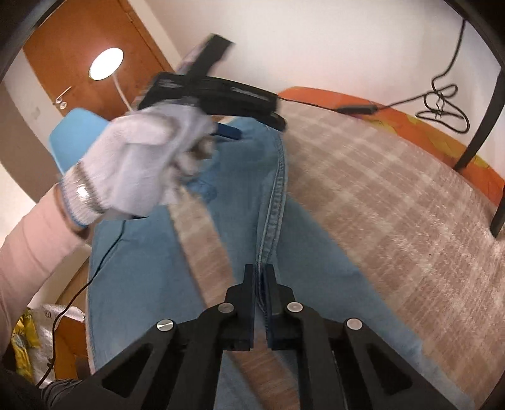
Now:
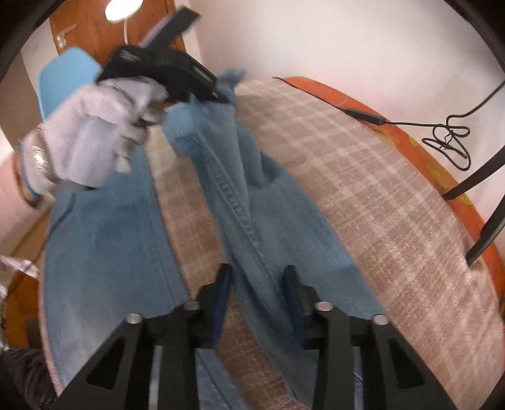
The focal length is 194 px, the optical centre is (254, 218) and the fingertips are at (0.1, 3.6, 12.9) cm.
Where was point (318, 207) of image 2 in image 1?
[317, 219]
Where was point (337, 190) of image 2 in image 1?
[336, 196]
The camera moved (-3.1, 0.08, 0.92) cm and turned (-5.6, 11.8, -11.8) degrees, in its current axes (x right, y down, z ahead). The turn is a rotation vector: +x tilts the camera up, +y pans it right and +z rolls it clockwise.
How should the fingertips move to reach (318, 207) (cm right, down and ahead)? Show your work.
Same point in image 1: (317, 219)
Lens distortion: small
Without the rotation = (317, 219) rotated by (5.6, -11.8, 11.8) degrees = (276, 209)
Disparity in x = 276 - 318 = -42 px
Pixels from centre = 276 - 254 = 22 px
Depth = (focal length * move right - pixels from centre * move ahead) / disparity = (194 * (-3.1) - 22 * 0.92) / (-42) = (-601.4 - 20.24) / (-42) = -621.64 / (-42) = 14.8 cm
Right of the camera ~ 5.1 cm
Down from the camera ~ -0.8 cm
Offset = (right, down, depth) - fingertips = (5.1, -0.8, 14.8) - (0.1, 3.6, 12.9) = (5.0, -4.4, 1.9) cm
Would the fingertips close on that exact spot? no
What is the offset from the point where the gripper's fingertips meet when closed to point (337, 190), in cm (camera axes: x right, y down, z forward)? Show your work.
Same point in image 1: (336, 196)
Lens distortion: small
Without the rotation = (336, 196) rotated by (5.6, -11.8, 11.8) degrees = (297, 191)
Disparity in x = 297 - 337 = -40 px
Pixels from centre = 297 - 254 = 43 px
Depth = (focal length * move right - pixels from centre * move ahead) / disparity = (194 * (-3.1) - 43 * 0.92) / (-40) = (-601.4 - 39.56) / (-40) = -640.96 / (-40) = 16.0 cm
Right of the camera ~ 7.4 cm
Down from the camera ~ -2.4 cm
Offset = (right, down, depth) - fingertips = (7.4, -2.4, 16.0) - (0.1, 3.6, 12.9) = (7.3, -6.0, 3.1) cm
Would the fingertips close on that exact spot? no
